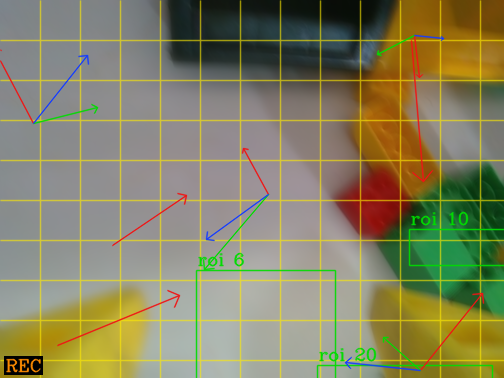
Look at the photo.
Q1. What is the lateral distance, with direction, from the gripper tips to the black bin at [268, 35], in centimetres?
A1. 0.6 cm right.

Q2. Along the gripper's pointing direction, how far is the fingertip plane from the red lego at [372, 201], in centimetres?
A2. Approx. 9.4 cm.

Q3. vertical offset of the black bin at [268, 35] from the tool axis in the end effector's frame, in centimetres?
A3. Go 7.4 cm up.

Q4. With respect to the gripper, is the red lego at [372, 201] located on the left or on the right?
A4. For the red lego at [372, 201], it's right.

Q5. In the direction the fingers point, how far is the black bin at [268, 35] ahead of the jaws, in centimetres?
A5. Around 11.7 cm forward.

